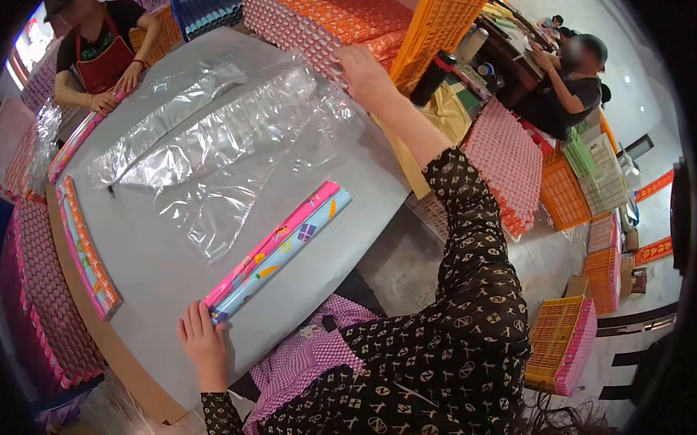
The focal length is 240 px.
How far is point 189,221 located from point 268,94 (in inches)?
15.22

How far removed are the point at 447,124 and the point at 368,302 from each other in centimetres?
59.0

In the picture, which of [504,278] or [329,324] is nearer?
[504,278]

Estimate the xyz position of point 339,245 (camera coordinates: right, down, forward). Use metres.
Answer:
(-0.018, 0.060, 0.495)

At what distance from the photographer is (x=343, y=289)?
0.524 m

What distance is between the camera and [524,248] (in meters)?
1.285

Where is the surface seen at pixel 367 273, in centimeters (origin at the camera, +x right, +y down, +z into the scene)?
(8.2, 24.5, 99.8)

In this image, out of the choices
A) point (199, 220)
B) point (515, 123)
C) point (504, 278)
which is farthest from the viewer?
point (515, 123)

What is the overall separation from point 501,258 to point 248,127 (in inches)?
22.29

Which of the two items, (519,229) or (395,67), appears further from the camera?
(519,229)

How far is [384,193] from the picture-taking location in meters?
0.556

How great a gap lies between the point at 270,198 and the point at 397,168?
321mm

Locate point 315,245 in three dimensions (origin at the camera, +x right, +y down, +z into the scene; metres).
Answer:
(-0.066, 0.057, 0.467)

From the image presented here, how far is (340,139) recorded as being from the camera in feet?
1.828

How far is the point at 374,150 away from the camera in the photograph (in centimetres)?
57.6

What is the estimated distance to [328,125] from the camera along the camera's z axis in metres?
0.557

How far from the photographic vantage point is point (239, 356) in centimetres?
37.5

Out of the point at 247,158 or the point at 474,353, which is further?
the point at 247,158

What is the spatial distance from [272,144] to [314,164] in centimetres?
11.3

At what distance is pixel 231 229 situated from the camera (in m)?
0.438

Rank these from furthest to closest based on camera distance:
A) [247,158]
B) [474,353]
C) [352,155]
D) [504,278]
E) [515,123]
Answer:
[515,123] > [352,155] > [247,158] > [504,278] > [474,353]

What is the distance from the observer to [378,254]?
1058 mm

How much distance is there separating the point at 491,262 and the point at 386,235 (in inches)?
35.07
